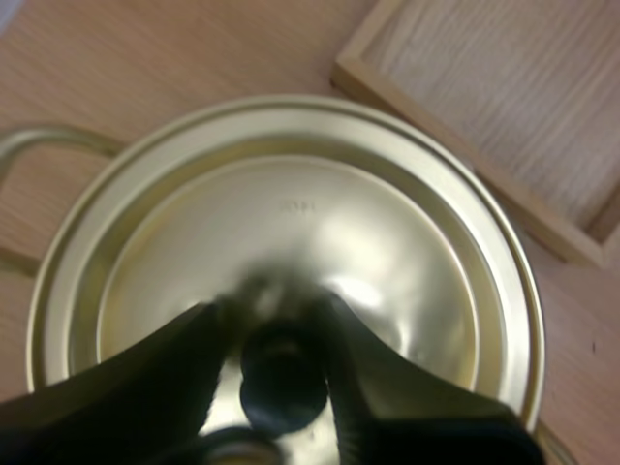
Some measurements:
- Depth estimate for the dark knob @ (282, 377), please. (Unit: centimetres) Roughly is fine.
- 11 cm
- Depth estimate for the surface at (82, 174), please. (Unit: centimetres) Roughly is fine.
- 19 cm
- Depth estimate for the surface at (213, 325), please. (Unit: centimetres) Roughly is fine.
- 12 cm
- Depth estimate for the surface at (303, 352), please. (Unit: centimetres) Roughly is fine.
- 12 cm
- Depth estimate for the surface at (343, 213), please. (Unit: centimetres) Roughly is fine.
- 13 cm
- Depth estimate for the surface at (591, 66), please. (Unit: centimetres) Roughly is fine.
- 19 cm
